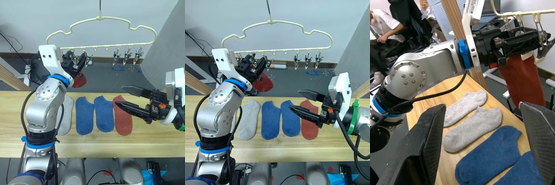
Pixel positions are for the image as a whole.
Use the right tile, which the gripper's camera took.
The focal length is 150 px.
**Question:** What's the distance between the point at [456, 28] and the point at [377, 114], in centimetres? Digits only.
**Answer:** 37.3

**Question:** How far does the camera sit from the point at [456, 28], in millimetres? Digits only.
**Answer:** 497

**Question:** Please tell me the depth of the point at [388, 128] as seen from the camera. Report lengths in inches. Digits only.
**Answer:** 10.4

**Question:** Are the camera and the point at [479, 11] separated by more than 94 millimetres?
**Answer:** Yep

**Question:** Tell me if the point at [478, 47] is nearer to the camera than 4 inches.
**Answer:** Nope

